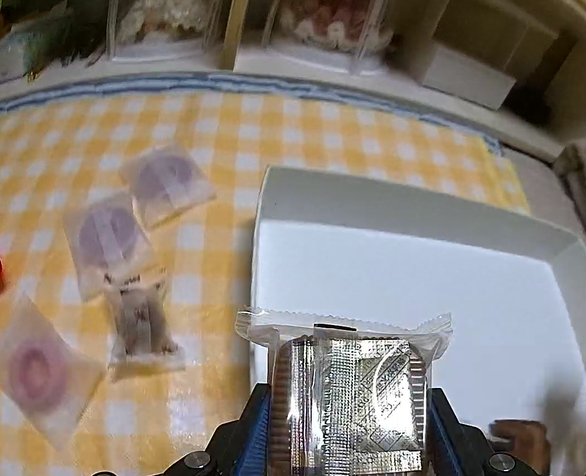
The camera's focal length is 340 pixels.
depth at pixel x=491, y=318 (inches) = 10.3
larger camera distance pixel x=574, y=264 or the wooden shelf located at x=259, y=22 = wooden shelf located at x=259, y=22
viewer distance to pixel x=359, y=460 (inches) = 3.3
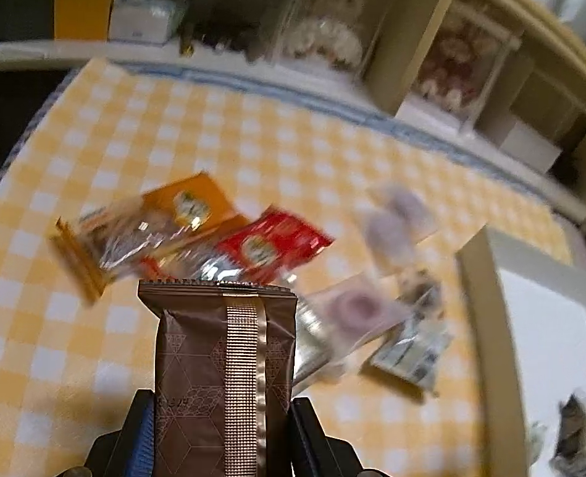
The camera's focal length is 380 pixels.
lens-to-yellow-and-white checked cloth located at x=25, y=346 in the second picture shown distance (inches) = 7.9
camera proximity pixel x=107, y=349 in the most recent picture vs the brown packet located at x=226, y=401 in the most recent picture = brown packet located at x=226, y=401 in the most recent picture
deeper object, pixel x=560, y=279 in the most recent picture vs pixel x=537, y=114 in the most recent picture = pixel x=537, y=114 in the most recent picture
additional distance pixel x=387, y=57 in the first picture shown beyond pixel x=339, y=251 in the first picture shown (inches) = 9.9
